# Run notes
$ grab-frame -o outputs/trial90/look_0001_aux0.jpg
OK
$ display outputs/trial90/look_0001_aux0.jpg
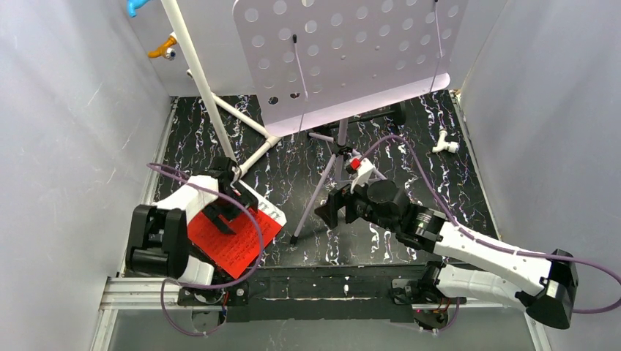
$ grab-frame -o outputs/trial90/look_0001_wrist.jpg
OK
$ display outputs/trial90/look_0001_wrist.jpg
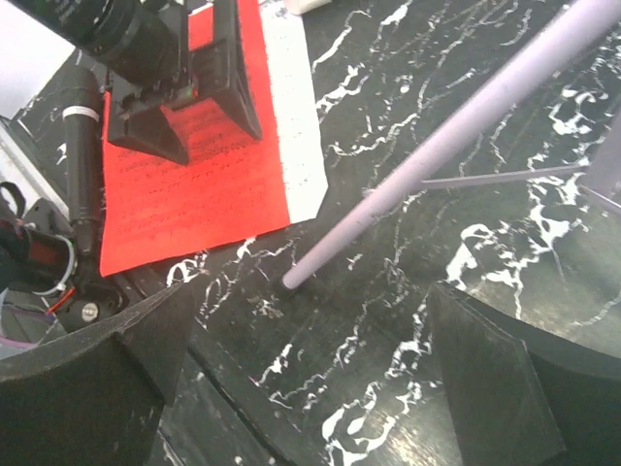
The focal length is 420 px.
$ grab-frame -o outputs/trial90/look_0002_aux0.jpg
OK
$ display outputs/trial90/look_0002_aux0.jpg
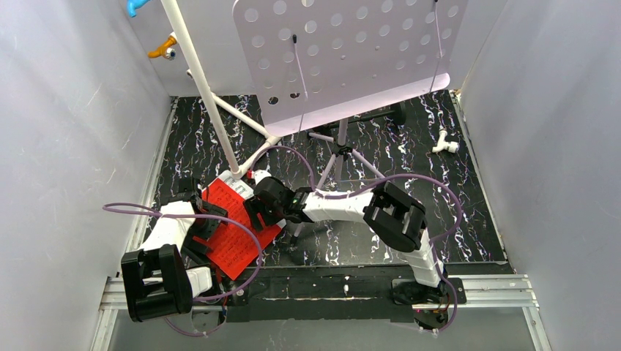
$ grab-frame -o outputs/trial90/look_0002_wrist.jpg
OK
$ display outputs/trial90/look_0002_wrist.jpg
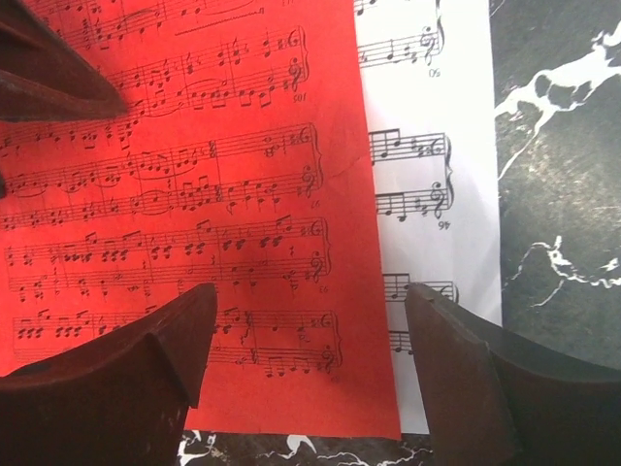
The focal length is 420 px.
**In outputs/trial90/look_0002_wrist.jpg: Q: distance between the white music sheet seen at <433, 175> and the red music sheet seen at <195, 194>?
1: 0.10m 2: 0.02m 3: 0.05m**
1

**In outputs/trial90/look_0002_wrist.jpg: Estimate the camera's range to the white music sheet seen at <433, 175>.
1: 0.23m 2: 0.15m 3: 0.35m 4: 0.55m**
2

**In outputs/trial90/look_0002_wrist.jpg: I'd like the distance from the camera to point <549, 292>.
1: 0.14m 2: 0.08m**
1

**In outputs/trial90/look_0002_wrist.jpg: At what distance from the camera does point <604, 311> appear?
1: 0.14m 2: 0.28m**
1

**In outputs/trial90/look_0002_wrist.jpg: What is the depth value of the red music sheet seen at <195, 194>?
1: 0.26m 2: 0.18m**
2

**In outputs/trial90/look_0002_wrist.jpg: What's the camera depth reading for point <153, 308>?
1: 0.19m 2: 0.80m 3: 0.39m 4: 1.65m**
1

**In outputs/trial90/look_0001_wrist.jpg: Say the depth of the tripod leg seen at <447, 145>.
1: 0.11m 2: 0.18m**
2

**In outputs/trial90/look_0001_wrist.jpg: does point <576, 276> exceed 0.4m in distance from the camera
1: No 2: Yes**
1

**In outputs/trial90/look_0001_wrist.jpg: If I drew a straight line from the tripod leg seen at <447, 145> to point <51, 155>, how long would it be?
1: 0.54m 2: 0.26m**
1

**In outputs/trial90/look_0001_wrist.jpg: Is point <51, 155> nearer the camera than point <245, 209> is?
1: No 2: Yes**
1

